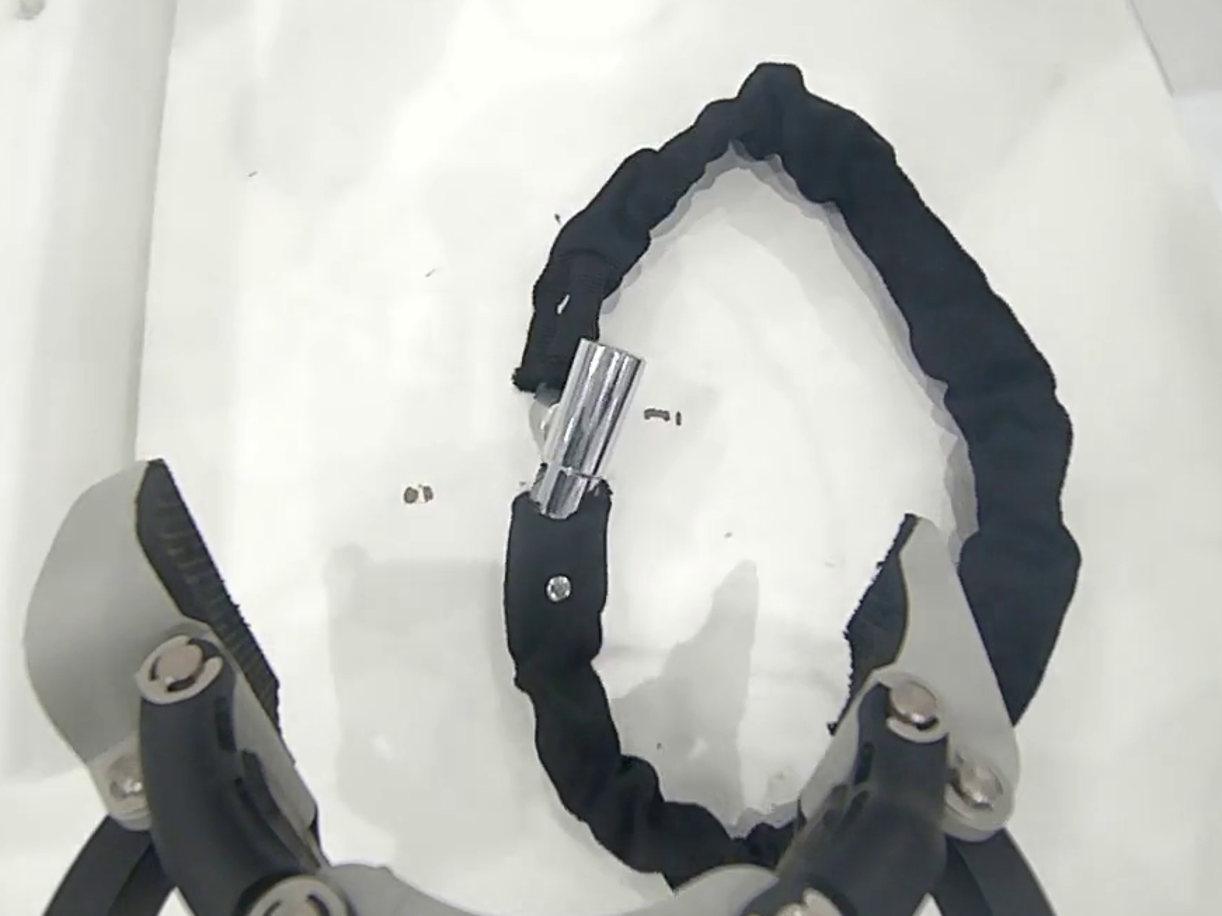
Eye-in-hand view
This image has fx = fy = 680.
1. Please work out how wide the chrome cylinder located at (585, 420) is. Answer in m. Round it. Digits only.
0.02
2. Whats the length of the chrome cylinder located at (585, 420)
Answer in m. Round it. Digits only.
0.05
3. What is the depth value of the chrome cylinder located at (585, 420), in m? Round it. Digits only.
0.18
